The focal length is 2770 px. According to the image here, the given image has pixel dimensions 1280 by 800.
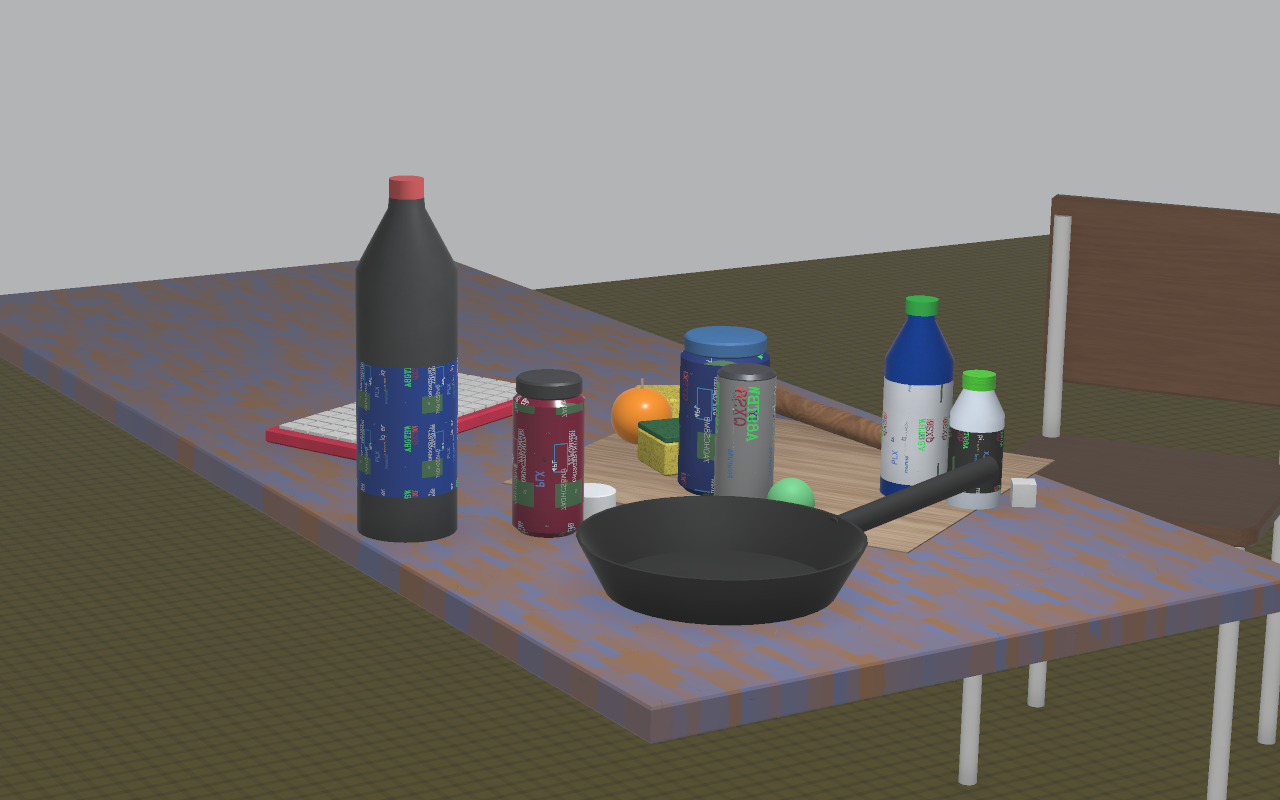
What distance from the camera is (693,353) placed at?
2524 mm

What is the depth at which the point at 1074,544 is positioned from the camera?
95.57 inches

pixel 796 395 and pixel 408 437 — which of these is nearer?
pixel 408 437

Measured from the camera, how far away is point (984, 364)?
6.970 meters

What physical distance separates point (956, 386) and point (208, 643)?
2.500 meters

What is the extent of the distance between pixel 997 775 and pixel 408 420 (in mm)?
2120

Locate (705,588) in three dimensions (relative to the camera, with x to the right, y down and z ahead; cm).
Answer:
(5.1, 14.7, 216.9)

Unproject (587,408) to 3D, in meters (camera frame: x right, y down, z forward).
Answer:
(-0.054, 0.009, 2.866)

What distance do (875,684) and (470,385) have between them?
875 mm

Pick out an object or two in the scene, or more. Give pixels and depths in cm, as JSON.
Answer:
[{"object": "can", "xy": [745, 430], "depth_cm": 245.0}, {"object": "jar", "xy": [548, 453], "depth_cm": 239.3}]

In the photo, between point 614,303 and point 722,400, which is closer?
point 722,400

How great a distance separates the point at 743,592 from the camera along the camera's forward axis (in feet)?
7.124

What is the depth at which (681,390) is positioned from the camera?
100.18 inches

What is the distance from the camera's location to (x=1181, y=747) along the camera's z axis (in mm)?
4403

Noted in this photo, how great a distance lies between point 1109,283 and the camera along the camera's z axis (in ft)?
14.359

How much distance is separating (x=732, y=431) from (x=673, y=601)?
0.301m

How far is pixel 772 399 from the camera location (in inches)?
96.73

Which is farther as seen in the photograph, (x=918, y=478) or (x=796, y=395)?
(x=796, y=395)
